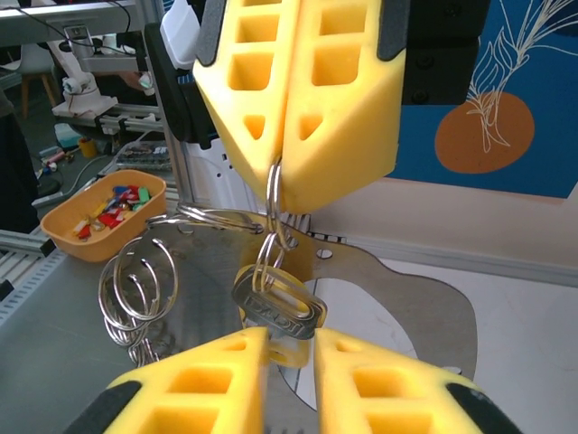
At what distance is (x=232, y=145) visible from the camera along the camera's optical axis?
0.08 metres

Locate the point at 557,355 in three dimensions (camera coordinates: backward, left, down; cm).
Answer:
(-56.2, -43.2, 22.2)

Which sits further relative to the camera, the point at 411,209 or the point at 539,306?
the point at 411,209

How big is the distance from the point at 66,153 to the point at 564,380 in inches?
117.48

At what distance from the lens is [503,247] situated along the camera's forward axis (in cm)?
77.7

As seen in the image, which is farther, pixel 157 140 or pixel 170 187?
pixel 157 140

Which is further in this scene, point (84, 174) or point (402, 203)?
point (84, 174)

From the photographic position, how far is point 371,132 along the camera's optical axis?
0.08 meters

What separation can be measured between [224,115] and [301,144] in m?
0.02

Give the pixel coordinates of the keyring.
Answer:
(274, 212)

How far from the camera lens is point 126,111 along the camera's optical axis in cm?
122.4

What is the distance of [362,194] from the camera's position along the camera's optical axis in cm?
76.1

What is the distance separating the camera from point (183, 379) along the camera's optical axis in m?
0.07

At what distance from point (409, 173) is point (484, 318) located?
29.8 centimetres

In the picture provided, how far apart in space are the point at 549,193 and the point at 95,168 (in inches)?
104.42

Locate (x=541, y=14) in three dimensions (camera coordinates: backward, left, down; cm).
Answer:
(-51.0, -36.8, -29.2)

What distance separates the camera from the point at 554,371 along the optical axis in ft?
1.78

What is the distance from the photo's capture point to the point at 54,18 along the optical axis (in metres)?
0.67
